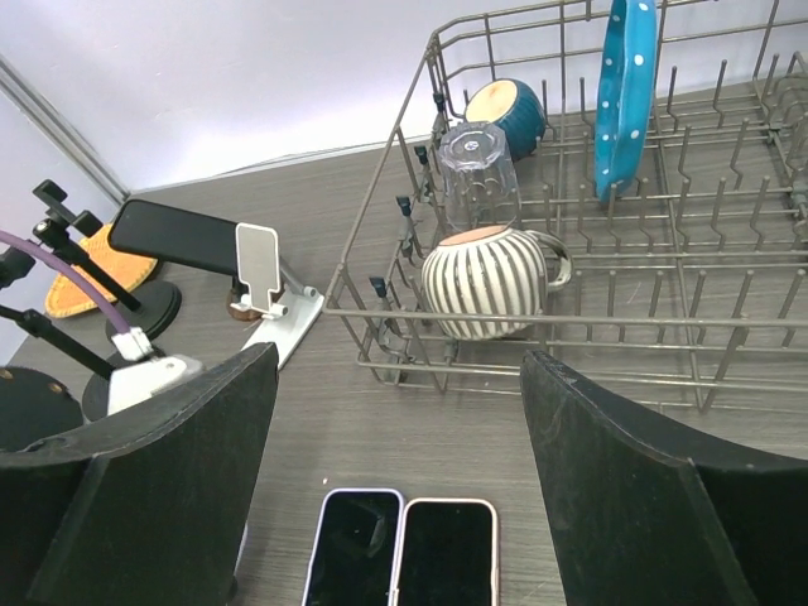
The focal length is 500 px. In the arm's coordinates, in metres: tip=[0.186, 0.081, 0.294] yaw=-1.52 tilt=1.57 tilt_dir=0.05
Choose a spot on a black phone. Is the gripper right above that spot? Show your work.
Black phone: at (450, 542)
Spot straight below the gripper: (532, 566)
Gap right in the picture ≈ -0.057 m
Gap up in the picture ≈ 0.018 m
Picture right, in the arm's axes = (cos(yaw), sin(yaw)) = (cos(-1.52), sin(-1.52)) = (0.051, -0.999)
Picture up, in the arm's axes = (-sin(yaw), cos(yaw)) = (0.999, 0.051)
Move = gap right · picture right + gap up · picture up = -0.057 · (0.051, -0.999) + 0.018 · (0.999, 0.051) = (0.015, 0.058) m
Goal = tip + move = (0.186, 0.081) + (0.015, 0.058) = (0.201, 0.139) m
Distance to move = √(0.015² + 0.058²) = 0.060 m
Lined up (within 0.02 m)? 0.060 ≥ 0.02, so no
